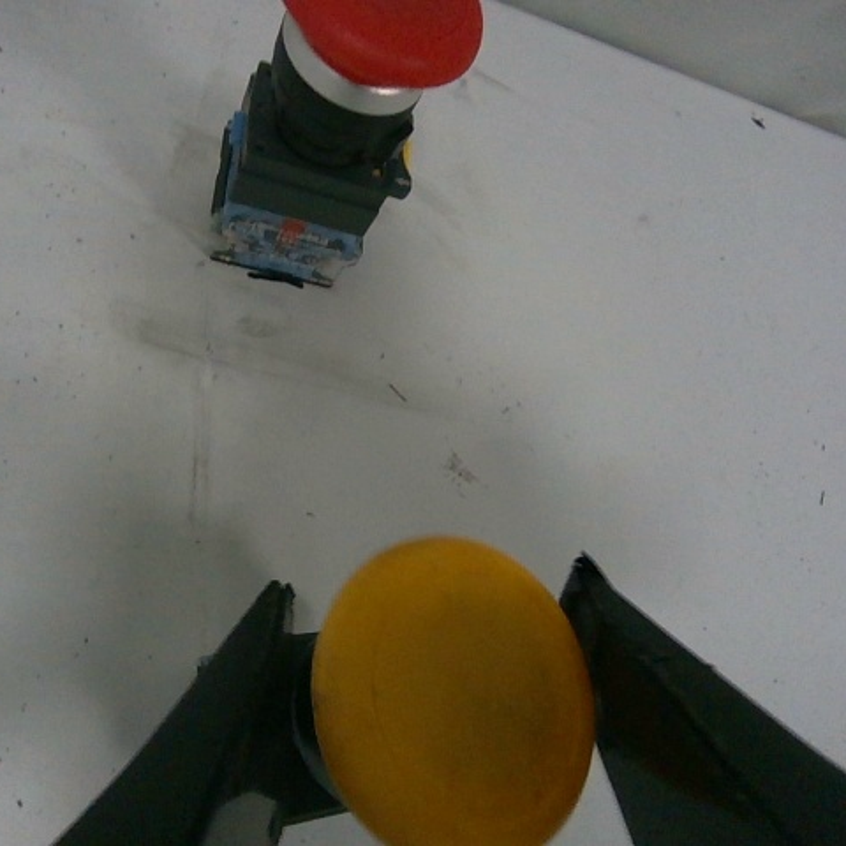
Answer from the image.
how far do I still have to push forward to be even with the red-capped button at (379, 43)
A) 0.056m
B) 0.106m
A
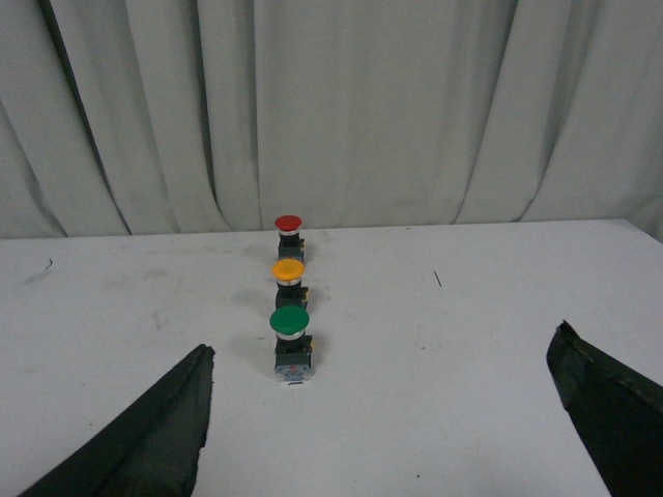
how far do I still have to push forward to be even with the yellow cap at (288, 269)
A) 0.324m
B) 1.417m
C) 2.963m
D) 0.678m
A
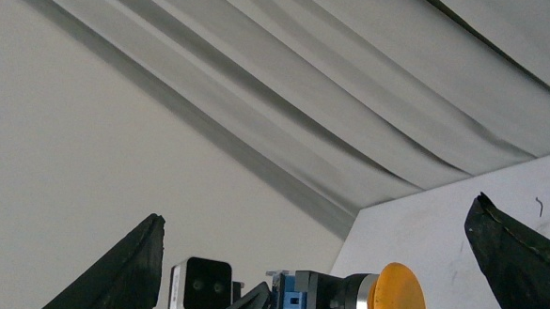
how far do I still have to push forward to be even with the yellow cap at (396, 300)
0.021m
